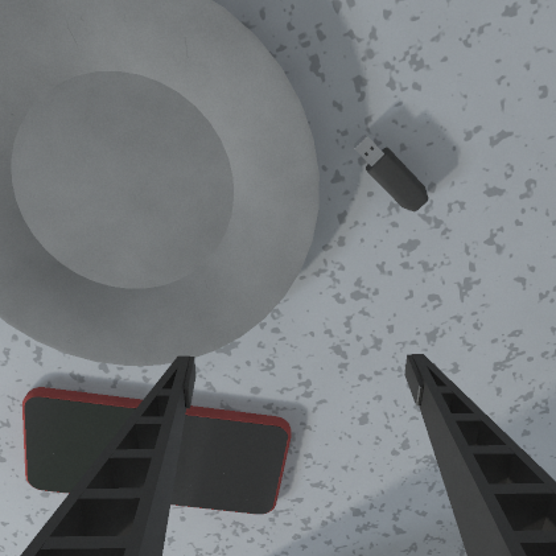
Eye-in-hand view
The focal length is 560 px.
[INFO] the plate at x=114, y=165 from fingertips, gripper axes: Left 3.2 inches, up 1.2 inches, forward 4.8 inches.
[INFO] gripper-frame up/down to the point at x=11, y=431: Down 5.2 inches.
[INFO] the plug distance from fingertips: 4.9 inches.
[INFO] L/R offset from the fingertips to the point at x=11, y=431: Left 6.5 inches.
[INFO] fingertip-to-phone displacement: Left 1.8 inches, down 5.7 inches, forward 4.3 inches.
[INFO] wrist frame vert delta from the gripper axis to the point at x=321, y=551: Down 9.4 inches.
